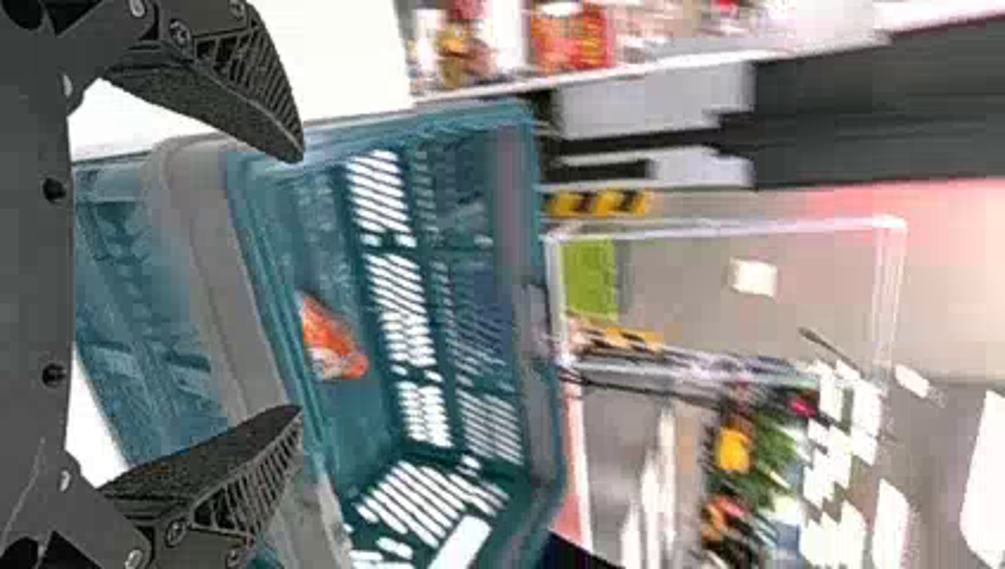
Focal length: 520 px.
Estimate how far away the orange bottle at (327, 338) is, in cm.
57.5
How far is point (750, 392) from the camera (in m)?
5.415
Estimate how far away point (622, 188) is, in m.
2.199
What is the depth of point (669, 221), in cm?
211.5
